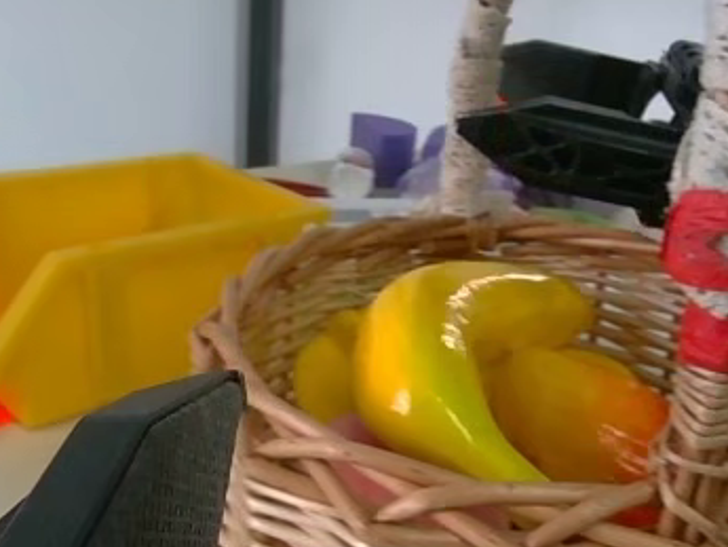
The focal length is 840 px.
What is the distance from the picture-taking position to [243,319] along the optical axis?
250mm

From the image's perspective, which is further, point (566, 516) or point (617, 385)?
point (617, 385)

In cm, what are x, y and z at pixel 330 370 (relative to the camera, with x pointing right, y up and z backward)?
(-1.0, -3.2, -27.1)

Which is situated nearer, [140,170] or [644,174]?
[644,174]

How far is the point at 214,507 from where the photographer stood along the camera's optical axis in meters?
0.092

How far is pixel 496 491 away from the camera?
15.6 centimetres

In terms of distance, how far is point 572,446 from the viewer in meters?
0.239

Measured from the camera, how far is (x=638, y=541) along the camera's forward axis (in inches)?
6.22

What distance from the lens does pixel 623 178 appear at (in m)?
0.270

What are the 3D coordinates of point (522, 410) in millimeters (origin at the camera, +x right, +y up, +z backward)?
(48, -42, -250)

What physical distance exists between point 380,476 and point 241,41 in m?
0.886

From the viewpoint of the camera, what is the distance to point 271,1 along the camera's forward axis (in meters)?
0.983

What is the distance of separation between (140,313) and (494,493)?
246 millimetres

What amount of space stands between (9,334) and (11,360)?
0.036 feet

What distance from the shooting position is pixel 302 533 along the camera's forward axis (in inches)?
6.88

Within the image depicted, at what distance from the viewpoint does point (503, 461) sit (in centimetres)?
21.7

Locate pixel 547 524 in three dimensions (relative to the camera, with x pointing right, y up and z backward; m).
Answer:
(0.036, -0.049, -0.157)

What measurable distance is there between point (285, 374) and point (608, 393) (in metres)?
0.106

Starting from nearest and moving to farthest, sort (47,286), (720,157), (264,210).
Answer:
1. (720,157)
2. (47,286)
3. (264,210)

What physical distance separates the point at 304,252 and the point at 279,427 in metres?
0.121

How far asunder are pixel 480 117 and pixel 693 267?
6.00 inches

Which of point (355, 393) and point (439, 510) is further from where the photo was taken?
point (355, 393)

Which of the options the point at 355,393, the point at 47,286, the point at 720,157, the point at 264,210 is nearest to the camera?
the point at 720,157
